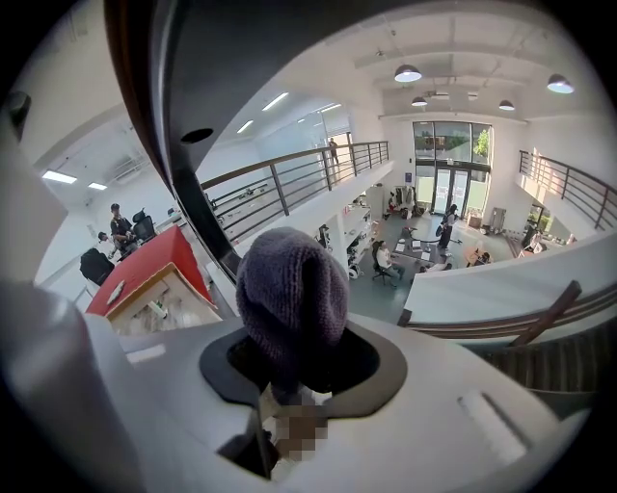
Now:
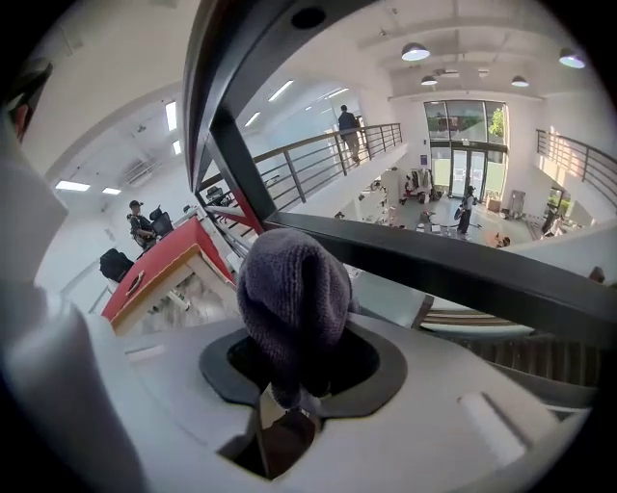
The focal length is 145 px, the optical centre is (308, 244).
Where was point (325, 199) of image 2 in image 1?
[308, 213]
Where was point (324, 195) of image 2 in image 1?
[307, 209]
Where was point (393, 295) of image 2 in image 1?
[374, 308]
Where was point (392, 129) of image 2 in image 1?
[380, 147]
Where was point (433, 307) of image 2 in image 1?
[411, 321]
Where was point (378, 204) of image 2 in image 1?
[361, 219]
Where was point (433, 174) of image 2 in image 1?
[416, 191]
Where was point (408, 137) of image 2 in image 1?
[394, 155]
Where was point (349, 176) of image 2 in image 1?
[334, 191]
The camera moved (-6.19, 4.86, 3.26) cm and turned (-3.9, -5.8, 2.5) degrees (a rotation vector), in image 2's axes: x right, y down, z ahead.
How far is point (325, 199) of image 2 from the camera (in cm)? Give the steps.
Match in image 1: (308, 213)
Lens distortion: small
Without the rotation = (308, 213) rotated by (3.9, 5.8, -2.5) degrees = (321, 202)
Disparity in x = 321 − 325 = -4 px, too small to triangulate
Estimated depth ≈ 225.4 cm
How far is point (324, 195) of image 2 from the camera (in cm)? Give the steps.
Match in image 1: (307, 209)
Lens distortion: small
Without the rotation = (307, 209) rotated by (3.9, 5.8, -2.5) degrees = (320, 198)
Disparity in x = 320 − 324 = -4 px, too small to triangulate
Estimated depth ≈ 227.3 cm
